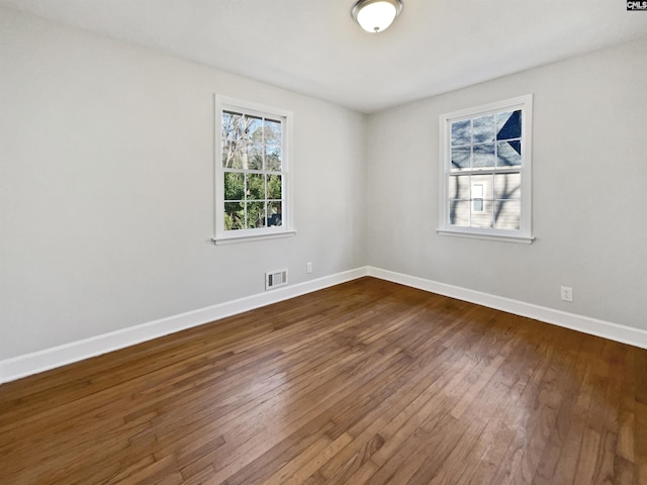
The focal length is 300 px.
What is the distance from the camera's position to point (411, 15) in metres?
2.22

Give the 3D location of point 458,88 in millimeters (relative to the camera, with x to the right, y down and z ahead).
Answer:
(1657, -1893, 3686)

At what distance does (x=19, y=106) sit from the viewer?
2.18m

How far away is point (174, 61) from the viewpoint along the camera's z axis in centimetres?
285

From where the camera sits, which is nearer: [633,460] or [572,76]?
[633,460]

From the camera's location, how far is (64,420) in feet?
5.87

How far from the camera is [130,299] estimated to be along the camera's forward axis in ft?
8.95

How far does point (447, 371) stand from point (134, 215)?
2.94 meters

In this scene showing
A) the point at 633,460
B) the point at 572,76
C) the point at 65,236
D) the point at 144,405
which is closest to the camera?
the point at 633,460

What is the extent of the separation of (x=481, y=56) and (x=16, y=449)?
443 centimetres

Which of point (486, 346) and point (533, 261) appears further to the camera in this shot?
point (533, 261)

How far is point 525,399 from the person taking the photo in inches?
76.2

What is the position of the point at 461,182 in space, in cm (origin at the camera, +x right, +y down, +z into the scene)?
(177, -77, 385)

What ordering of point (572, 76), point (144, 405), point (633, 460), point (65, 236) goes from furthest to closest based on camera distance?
1. point (572, 76)
2. point (65, 236)
3. point (144, 405)
4. point (633, 460)

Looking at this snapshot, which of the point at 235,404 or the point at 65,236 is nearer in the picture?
the point at 235,404

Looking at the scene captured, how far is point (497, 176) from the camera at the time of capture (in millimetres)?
3502

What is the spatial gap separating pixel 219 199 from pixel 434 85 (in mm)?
2842

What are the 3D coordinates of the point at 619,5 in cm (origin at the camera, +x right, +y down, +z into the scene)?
(210, -168, 213)

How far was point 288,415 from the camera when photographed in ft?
5.90

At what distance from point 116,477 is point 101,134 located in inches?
96.1

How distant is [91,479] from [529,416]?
2.33m

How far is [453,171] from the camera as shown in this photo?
3893mm

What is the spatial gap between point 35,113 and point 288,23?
202 cm
